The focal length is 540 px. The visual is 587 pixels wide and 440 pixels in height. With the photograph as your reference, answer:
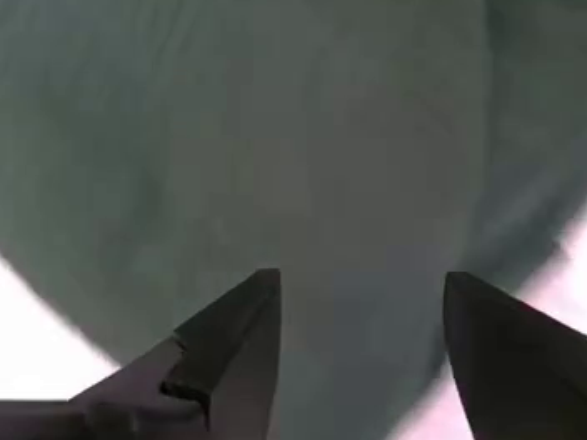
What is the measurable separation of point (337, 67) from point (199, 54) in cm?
4.3

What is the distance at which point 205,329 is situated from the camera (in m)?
0.078

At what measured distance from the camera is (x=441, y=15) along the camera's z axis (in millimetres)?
144

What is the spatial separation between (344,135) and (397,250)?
1.43 inches

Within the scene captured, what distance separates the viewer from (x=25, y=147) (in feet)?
0.608

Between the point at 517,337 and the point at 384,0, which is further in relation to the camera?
the point at 384,0

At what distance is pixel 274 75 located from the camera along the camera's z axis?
158mm

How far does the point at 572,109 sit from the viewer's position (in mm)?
138

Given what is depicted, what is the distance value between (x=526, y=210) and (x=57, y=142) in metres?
0.148

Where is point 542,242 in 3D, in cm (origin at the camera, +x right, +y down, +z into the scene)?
(6.8, 0.6, 14.4)

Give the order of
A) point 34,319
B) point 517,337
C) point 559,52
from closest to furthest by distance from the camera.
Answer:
point 517,337
point 559,52
point 34,319

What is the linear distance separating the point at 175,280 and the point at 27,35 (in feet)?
0.315

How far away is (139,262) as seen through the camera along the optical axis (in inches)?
7.00

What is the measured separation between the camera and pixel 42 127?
0.599 feet

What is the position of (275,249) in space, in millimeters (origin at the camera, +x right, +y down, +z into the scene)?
(-5, 9, 164)

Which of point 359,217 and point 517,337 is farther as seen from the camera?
point 359,217

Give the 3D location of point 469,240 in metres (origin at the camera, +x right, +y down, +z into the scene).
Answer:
(0.048, 0.006, 0.147)

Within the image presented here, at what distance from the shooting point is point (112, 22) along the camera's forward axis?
0.171m

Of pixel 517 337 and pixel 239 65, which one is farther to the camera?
pixel 239 65

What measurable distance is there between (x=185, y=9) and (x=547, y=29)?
104 mm

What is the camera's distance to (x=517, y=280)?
0.148 meters

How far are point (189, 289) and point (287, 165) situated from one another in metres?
0.051

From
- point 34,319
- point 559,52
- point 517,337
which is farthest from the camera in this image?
point 34,319
